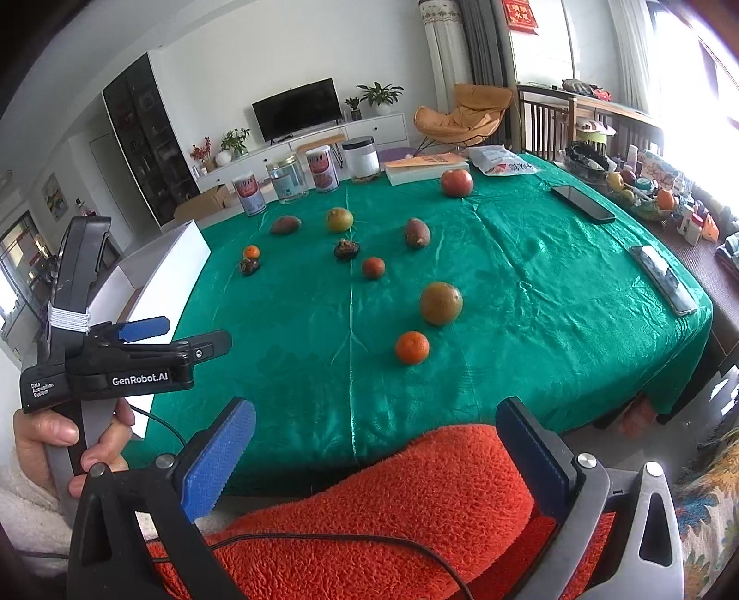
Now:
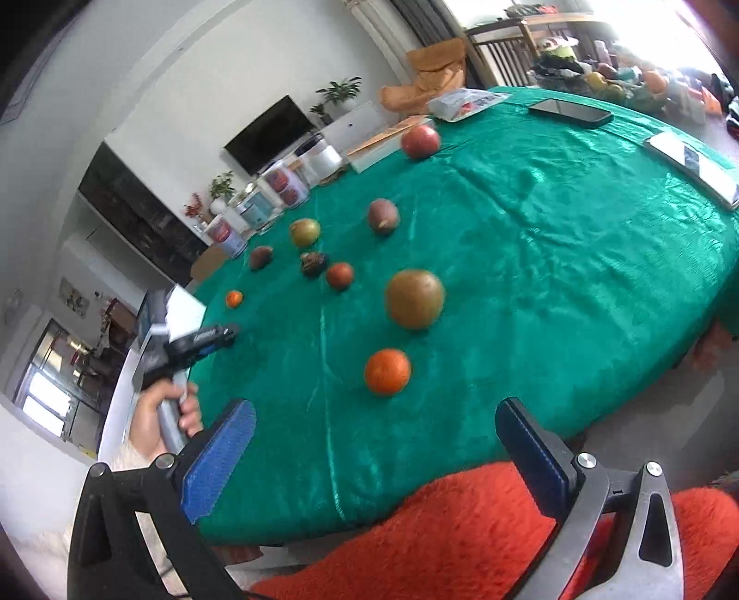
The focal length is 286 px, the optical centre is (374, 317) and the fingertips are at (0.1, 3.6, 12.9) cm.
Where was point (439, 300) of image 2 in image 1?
[458, 310]
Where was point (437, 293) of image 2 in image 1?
[460, 305]
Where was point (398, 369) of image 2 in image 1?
[424, 347]
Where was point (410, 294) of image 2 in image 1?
[442, 299]
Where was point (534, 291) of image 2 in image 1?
[519, 324]
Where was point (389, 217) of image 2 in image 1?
[424, 237]
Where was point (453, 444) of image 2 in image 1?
[452, 406]
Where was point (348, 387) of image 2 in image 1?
[371, 353]
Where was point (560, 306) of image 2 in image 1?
[535, 338]
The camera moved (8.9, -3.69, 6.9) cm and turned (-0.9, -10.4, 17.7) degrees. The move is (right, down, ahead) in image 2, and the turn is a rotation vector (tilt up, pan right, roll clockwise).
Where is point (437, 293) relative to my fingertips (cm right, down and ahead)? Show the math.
Match in image 1: (460, 305)
Lens distortion: small
Corrected for the turn = (460, 305) rotated by (0.9, 10.4, -17.7) degrees = (511, 264)
Parallax in x = 511 − 437 = 74 px
Pixels from centre = 511 − 374 = 137 px
Depth = (focal length × move right − pixels from centre × move ahead) / parallax = (286 × 8.9 − 137 × 6.9) / 74 = (2545.4 − 945.3) / 74 = 1600.1 / 74 = 21.6 cm
Right of the camera ≈ 4.9 cm
Down from the camera ≈ -1.9 cm
From the fingertips = (right, down, depth) − fingertips = (4.9, -1.9, 21.6) − (0.1, 3.6, 12.9) = (4.8, -5.5, 8.7) cm
If I closed now, would that point be between the fingertips? no
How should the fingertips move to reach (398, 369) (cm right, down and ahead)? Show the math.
Match in image 1: (424, 347)
Lens distortion: small
Corrected for the turn = (424, 347) rotated by (0.9, 10.4, -17.7) degrees = (486, 318)
Parallax in x = 486 − 398 = 88 px
Pixels from centre = 486 − 374 = 112 px
Depth = (focal length × move right − pixels from centre × move ahead) / parallax = (286 × 8.9 − 112 × 6.9) / 88 = (2545.4 − 772.8) / 88 = 1772.6 / 88 = 20.1 cm
Right of the camera = (x − centre x) × depth / focal length = (398 − 374) × 20.1 / 286 = 1.7 cm
Down from the camera = (y − centre y) × depth / focal length = (369 − 317) × 20.1 / 286 = 3.7 cm
From the fingertips = (right, down, depth) − fingertips = (1.7, 3.7, 20.1) − (0.1, 3.6, 12.9) = (1.6, 0.1, 7.2) cm
If I closed now, would that point be between the fingertips? no
